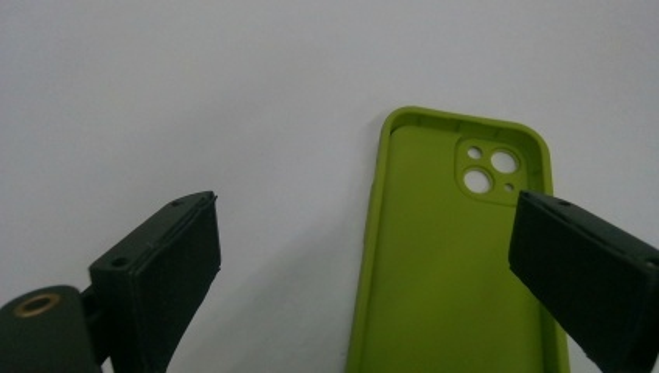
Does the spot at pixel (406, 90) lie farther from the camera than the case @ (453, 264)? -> yes
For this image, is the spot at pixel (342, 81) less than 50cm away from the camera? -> yes
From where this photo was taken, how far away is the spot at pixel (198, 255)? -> 8.1cm
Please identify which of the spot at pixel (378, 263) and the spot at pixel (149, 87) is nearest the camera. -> the spot at pixel (378, 263)
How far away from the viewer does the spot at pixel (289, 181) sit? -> 15.8cm
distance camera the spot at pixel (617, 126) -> 17.3cm
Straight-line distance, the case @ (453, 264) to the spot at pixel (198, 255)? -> 10.4cm
